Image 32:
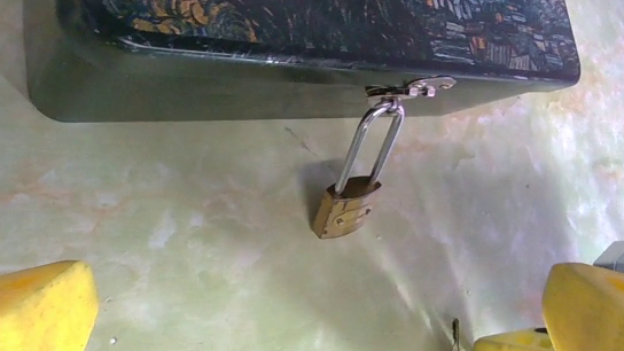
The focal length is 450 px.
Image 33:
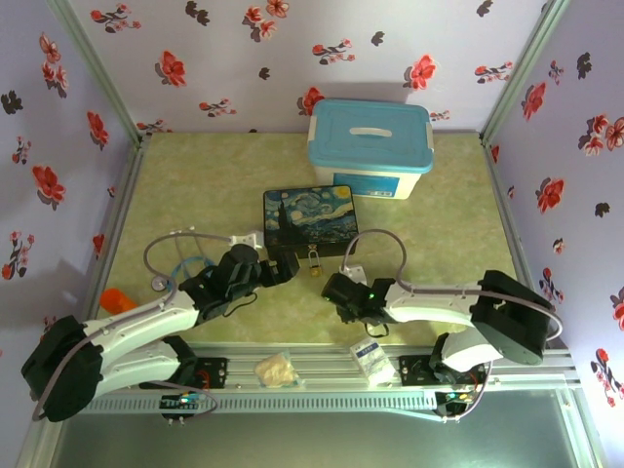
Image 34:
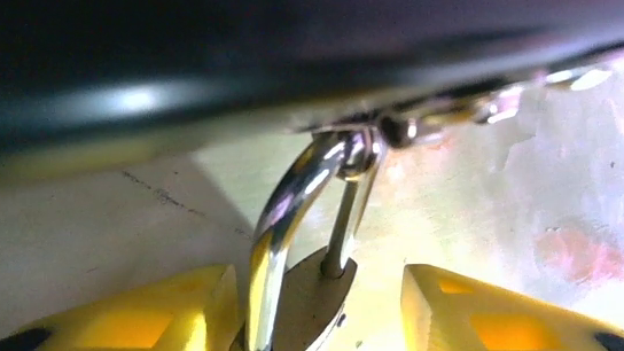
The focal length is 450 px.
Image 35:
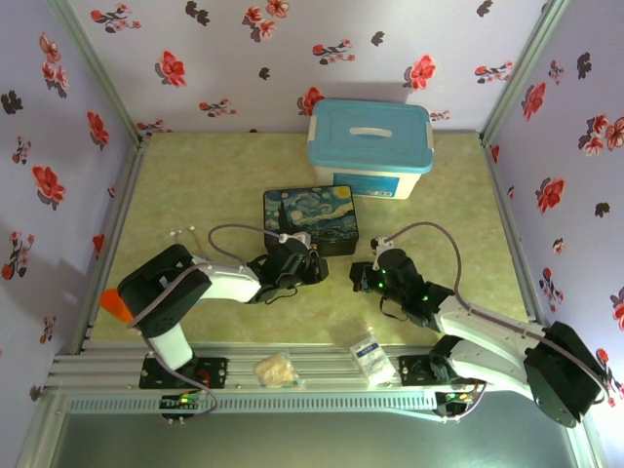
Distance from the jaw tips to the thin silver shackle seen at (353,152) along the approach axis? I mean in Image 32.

The along-axis distance from the fingertips to the thin silver shackle seen at (353,152) works out to 0.093 meters.

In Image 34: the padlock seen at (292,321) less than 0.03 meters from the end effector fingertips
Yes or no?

Yes

